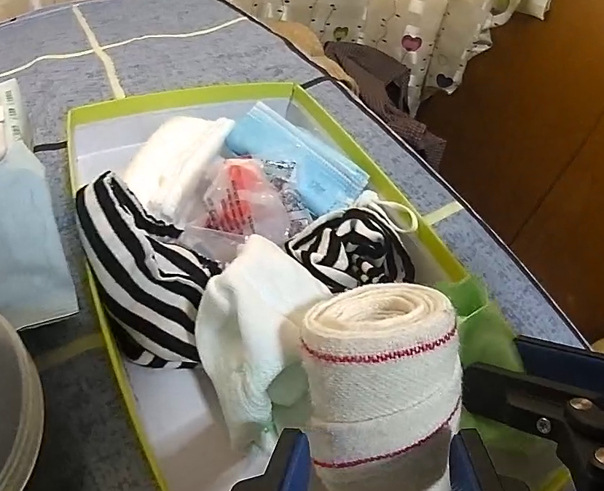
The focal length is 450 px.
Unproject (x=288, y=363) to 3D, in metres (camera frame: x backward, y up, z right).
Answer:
(-0.133, -0.035, -0.004)

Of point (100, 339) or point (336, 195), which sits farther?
point (336, 195)

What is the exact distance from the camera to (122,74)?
1.081 ft

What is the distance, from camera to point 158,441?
0.146m

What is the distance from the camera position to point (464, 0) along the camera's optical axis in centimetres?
75.5

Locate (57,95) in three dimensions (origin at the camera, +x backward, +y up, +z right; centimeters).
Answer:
(-29.6, 12.2, -19.0)

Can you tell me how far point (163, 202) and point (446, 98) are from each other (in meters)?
0.951

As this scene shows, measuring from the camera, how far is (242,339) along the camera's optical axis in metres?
0.139

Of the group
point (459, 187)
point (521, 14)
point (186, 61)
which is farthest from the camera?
point (459, 187)

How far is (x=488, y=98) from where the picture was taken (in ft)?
3.007

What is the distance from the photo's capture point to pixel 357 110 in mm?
331

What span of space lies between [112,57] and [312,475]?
370 mm

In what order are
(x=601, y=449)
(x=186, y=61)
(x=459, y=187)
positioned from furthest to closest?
1. (x=459, y=187)
2. (x=186, y=61)
3. (x=601, y=449)

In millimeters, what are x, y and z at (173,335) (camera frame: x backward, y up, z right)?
(-159, -31, -48)

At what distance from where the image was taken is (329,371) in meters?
0.113

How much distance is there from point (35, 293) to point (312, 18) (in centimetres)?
79.5

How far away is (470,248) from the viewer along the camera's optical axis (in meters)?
0.257

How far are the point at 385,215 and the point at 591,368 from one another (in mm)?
129

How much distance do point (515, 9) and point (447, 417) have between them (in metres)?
0.945

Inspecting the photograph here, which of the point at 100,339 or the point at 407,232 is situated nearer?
the point at 100,339

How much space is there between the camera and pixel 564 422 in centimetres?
10.1

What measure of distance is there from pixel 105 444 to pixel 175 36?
380mm

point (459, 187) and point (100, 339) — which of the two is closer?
point (100, 339)
